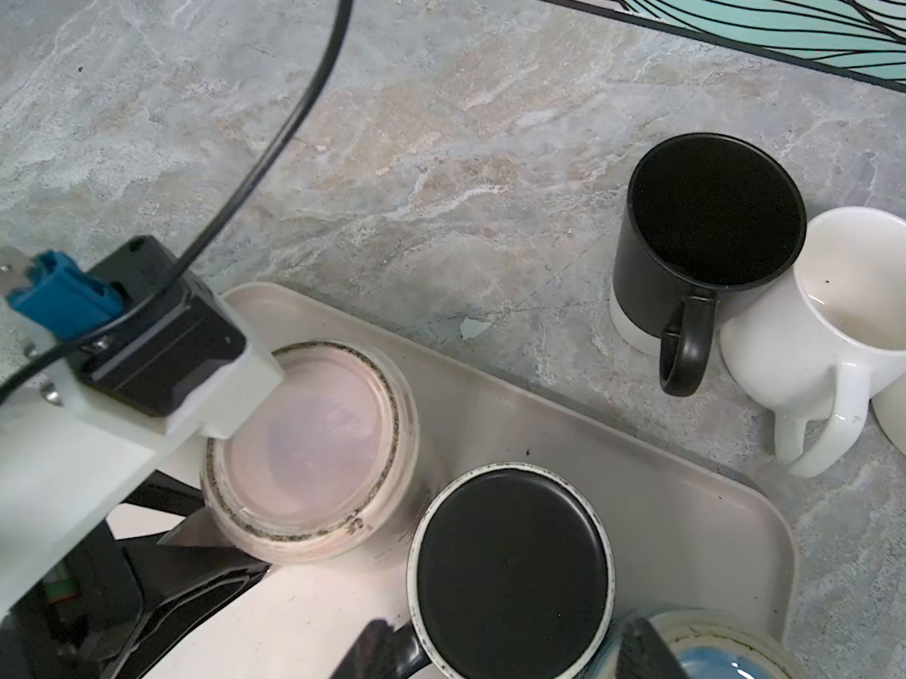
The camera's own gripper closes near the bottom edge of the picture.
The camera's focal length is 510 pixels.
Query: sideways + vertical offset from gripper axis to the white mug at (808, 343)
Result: Right by 16.0 cm, down by 2.4 cm.
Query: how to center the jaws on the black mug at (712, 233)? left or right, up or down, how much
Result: Right by 12.9 cm, up by 1.2 cm.
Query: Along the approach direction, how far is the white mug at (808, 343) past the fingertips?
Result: 18.0 cm.
